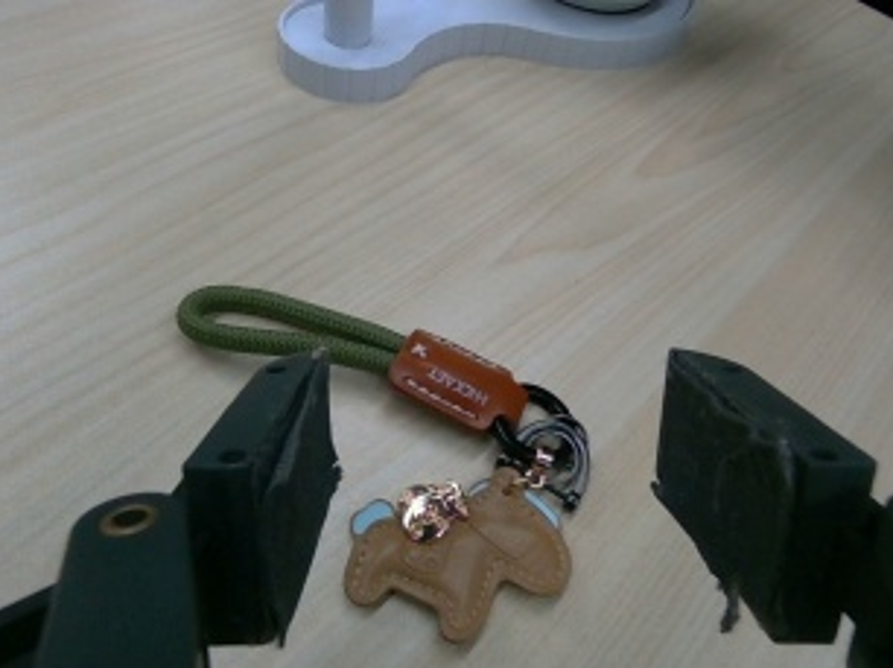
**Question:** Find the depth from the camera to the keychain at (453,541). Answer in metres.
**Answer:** 0.162 metres or so.

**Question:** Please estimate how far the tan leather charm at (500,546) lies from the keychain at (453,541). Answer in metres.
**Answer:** They're about 0.012 metres apart.

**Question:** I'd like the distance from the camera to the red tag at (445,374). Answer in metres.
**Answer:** Roughly 0.179 metres from the viewpoint.

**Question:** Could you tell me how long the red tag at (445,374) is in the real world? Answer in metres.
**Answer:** I make the red tag at (445,374) about 0.039 metres.

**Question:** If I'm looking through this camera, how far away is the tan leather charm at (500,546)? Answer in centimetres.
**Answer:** About 16.2 centimetres.

